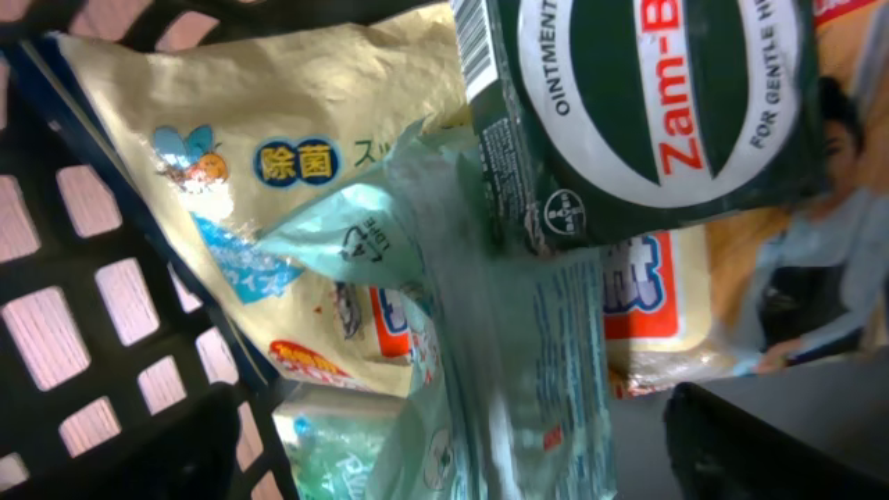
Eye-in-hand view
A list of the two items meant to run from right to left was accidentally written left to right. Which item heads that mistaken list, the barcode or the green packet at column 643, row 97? The barcode
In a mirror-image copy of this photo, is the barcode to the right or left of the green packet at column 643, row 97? Right
